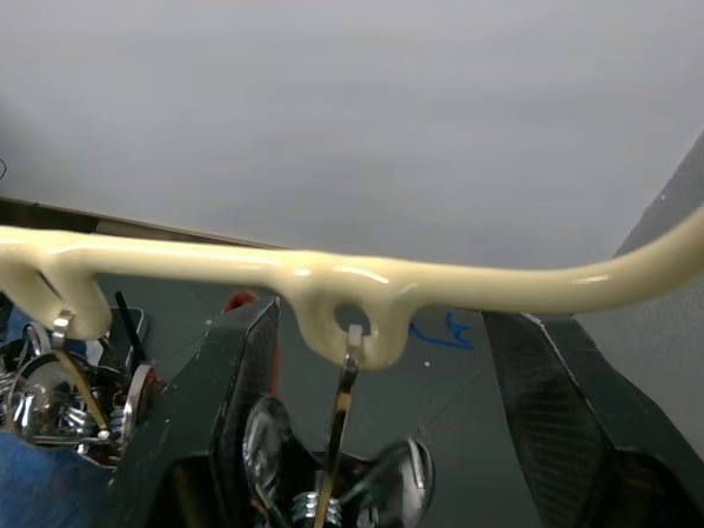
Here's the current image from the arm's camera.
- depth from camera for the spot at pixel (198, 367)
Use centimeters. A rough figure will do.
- About 7cm.
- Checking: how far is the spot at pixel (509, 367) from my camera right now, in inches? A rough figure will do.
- About 3in.
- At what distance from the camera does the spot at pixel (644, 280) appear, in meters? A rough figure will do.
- About 0.07m.
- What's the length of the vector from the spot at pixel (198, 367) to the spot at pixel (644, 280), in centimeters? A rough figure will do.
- About 7cm.
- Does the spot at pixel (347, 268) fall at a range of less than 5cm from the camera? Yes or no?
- No.
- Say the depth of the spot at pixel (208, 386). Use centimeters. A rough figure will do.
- About 7cm.
